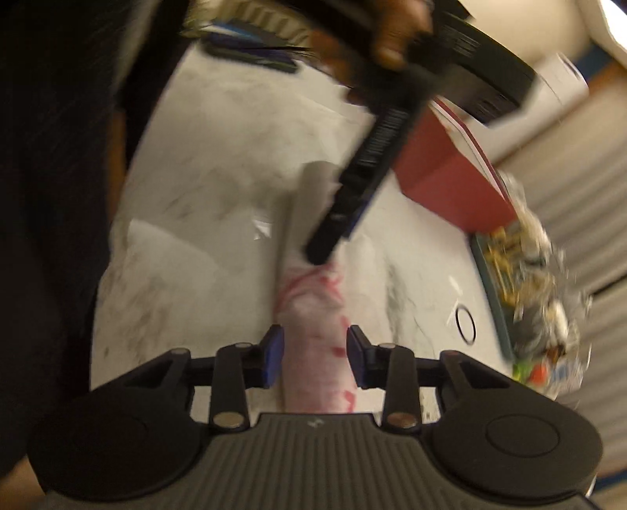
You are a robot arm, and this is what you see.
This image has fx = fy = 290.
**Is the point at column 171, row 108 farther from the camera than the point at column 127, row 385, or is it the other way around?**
point at column 171, row 108

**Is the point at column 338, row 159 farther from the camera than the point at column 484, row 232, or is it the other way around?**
point at column 484, row 232

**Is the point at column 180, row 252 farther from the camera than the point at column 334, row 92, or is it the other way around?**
point at column 334, row 92

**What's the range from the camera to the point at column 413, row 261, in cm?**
34.1

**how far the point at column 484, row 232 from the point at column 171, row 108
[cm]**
55.7

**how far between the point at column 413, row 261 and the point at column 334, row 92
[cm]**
32.5

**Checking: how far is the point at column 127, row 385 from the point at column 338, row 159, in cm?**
33.5

